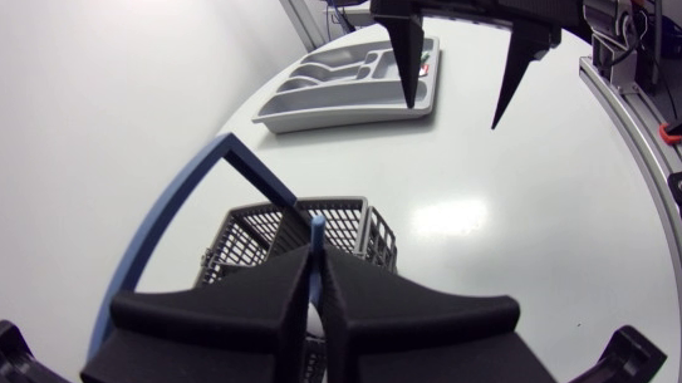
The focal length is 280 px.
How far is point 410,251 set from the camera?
300 millimetres

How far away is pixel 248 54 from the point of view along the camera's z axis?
90.1 centimetres

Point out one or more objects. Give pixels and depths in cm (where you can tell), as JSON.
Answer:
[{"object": "organizer", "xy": [353, 82], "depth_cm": 50.1}, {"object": "basket", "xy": [358, 237]}]

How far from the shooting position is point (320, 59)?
68.7cm

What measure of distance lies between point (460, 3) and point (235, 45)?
2.930 feet

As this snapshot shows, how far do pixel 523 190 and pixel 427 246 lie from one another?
0.133 m

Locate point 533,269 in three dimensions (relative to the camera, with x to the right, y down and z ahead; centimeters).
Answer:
(19.0, 7.8, 22.7)

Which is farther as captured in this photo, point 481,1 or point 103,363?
point 481,1

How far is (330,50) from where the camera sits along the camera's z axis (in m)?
0.661

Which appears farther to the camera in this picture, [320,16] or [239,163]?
[320,16]

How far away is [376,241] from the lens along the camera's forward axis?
0.214 meters

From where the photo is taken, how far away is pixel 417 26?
7.81 inches

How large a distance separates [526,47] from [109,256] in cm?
72.0

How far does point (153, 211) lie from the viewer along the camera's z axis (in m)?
0.129

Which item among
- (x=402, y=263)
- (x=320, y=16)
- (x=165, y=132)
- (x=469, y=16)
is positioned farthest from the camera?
(x=320, y=16)

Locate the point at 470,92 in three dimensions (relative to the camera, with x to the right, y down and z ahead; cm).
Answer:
(22.3, -16.5, 42.9)

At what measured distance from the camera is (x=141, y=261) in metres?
0.111
